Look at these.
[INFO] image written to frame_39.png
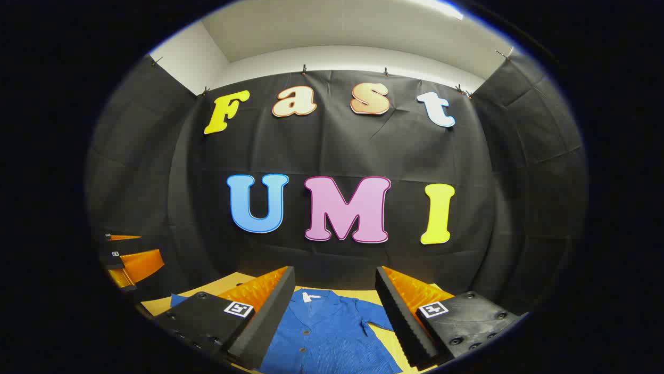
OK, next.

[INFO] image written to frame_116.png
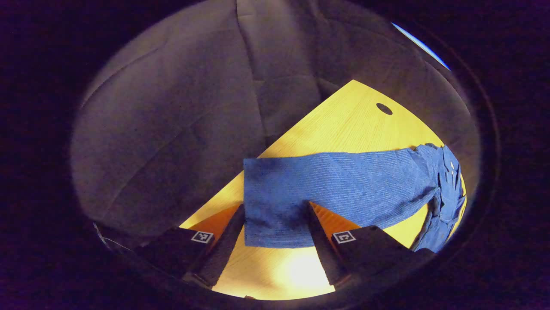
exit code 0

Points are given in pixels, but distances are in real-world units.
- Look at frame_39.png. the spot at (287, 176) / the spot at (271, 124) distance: 0.321 m.
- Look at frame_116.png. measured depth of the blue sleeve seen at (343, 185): 0.153 m.
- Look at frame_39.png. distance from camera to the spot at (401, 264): 0.654 m.
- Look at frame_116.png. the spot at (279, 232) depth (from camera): 0.126 m.
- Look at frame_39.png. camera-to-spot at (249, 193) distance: 0.735 m.
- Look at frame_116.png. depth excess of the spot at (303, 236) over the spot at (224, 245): 0.047 m.
